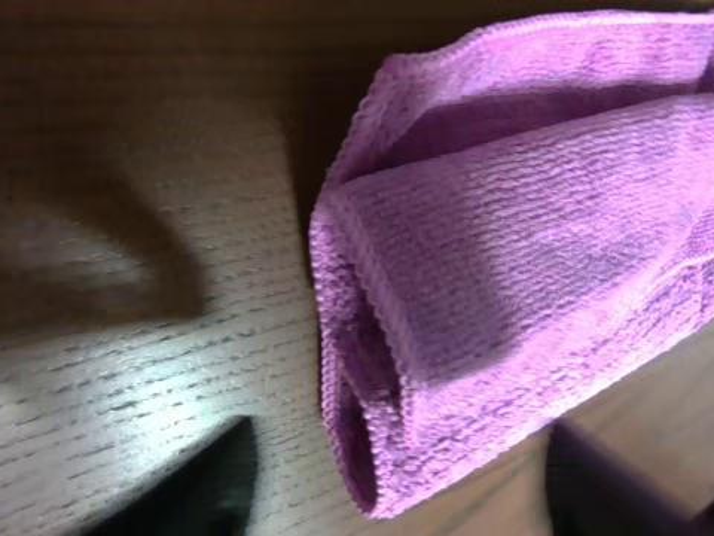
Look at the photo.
Prompt: How distant is the cloth at (x=589, y=157) from the gripper fingertips?
Response: 81 mm

